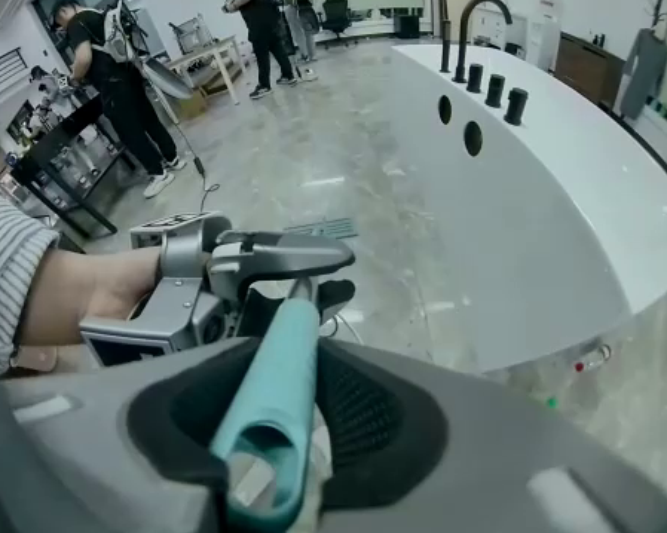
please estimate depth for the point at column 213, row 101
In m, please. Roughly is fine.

2.3 m.

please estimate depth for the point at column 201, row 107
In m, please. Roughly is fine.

2.1 m.

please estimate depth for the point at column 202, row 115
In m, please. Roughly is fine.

2.1 m.

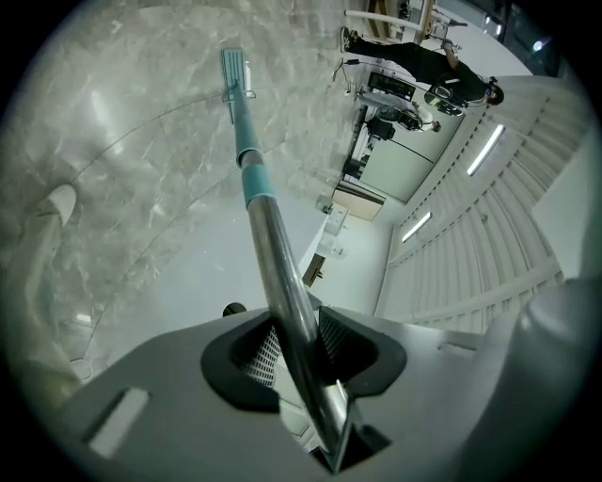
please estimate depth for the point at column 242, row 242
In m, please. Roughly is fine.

0.7 m.

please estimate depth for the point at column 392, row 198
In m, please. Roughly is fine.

4.5 m.

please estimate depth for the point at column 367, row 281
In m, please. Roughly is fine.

4.0 m.

